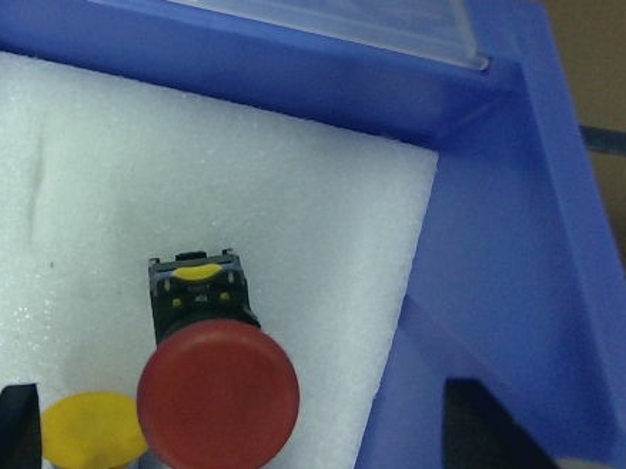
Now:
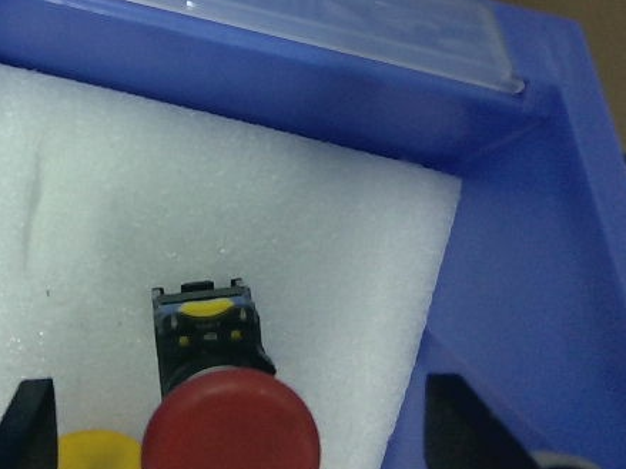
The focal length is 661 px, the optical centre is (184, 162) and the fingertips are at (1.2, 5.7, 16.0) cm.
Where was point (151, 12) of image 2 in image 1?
[147, 1]
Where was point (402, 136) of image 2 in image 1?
[382, 113]
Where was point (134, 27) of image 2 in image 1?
[131, 16]
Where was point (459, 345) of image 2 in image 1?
[434, 307]
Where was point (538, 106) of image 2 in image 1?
[501, 81]
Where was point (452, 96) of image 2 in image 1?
[424, 73]
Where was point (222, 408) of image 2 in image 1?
[208, 355]
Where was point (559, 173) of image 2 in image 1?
[521, 144]
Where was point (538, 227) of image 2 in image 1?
[504, 196]
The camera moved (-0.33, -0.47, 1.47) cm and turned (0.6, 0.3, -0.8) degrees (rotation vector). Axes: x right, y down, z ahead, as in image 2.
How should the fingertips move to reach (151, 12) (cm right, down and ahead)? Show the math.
Match in image 1: (147, 1)
Lens distortion: small
Without the rotation = (147, 1) rotated by (-0.6, -0.3, 0.8) degrees = (146, 8)
Parallax in x = 146 - 151 = -5 px, too small to triangulate
Depth ≈ 17.2 cm
Right of the camera = (x - centre x) * depth / focal length = (151 - 184) * 17.2 / 661 = -0.9 cm
Down from the camera = (y - centre y) * depth / focal length = (12 - 162) * 17.2 / 661 = -3.9 cm
Offset = (right, down, depth) - fingertips = (-0.9, -3.9, 17.2) - (1.2, 5.7, 16.0) = (-2.1, -9.6, 1.2) cm
If I closed now, would that point be between the fingertips? no
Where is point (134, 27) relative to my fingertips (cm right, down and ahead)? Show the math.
Match in image 1: (131, 16)
Lens distortion: small
Without the rotation = (131, 16) rotated by (-0.6, -0.3, 0.8) degrees = (130, 22)
Parallax in y = 22 - 27 = -5 px, too small to triangulate
Depth ≈ 17.7 cm
Right of the camera = (x - centre x) * depth / focal length = (134 - 184) * 17.7 / 661 = -1.3 cm
Down from the camera = (y - centre y) * depth / focal length = (27 - 162) * 17.7 / 661 = -3.6 cm
Offset = (right, down, depth) - fingertips = (-1.3, -3.6, 17.7) - (1.2, 5.7, 16.0) = (-2.5, -9.3, 1.7) cm
If I closed now, would that point be between the fingertips? no
